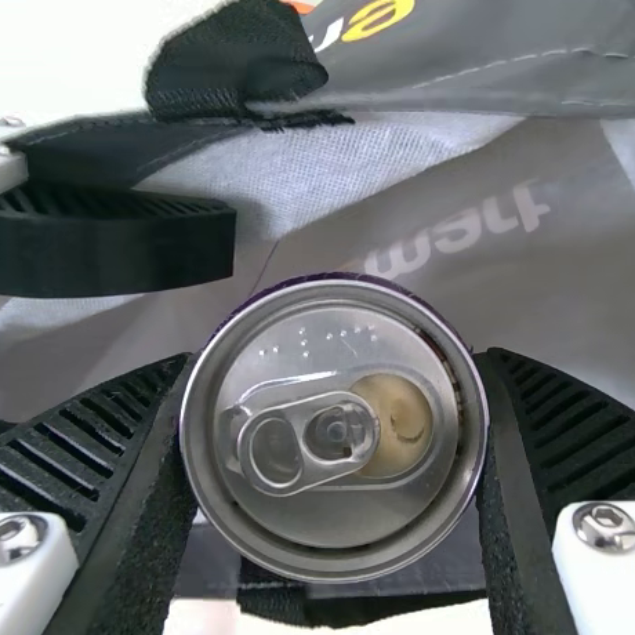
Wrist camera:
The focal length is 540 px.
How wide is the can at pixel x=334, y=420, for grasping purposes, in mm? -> about 54 millimeters
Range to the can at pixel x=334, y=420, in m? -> about 0.094 meters
